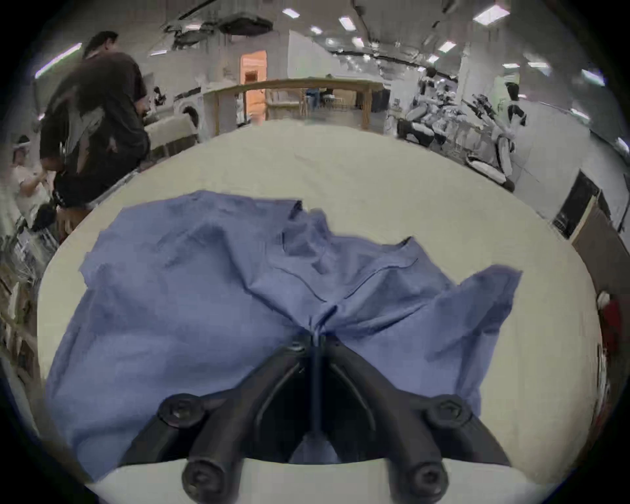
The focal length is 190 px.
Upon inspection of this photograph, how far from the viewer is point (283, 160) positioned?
36.1cm

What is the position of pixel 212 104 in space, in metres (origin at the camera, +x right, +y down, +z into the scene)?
(-1.117, -1.610, 1.388)

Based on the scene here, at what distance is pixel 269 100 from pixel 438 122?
3683 mm

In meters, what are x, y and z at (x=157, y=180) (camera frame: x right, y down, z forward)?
(-0.383, -0.176, 0.324)

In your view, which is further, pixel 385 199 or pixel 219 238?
pixel 385 199

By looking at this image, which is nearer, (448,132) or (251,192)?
(251,192)

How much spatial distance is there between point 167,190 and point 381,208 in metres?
0.393

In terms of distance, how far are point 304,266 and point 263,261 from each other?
0.112ft

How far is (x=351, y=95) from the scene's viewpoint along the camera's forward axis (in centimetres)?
520.0

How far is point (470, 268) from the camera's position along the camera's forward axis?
182mm

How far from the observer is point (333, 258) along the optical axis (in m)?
0.161

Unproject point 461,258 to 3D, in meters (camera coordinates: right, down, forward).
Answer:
(0.188, 0.007, 0.193)

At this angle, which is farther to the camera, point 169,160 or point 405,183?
point 169,160

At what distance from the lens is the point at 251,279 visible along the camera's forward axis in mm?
139

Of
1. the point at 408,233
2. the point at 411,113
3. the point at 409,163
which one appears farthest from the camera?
the point at 411,113

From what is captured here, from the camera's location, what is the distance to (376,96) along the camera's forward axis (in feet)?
16.894

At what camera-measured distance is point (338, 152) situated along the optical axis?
41.9 centimetres

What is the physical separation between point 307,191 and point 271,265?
16.1 centimetres

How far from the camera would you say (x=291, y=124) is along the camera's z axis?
2.287 feet

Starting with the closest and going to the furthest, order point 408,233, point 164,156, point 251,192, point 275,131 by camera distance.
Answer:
point 408,233
point 251,192
point 275,131
point 164,156

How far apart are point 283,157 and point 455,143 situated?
4.394 metres

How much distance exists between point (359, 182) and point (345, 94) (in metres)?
7.548

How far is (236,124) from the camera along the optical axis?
6.387 ft
